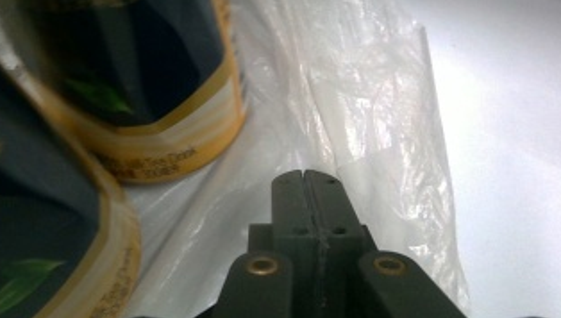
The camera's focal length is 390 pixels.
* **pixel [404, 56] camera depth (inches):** 5.6
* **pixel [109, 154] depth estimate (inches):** 4.0
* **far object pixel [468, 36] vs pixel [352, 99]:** pixel [468, 36]
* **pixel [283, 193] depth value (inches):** 3.5
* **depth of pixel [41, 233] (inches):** 2.6
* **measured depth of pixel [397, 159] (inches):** 4.4
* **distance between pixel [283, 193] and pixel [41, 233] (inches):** 1.9
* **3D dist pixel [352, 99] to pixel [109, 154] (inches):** 2.9
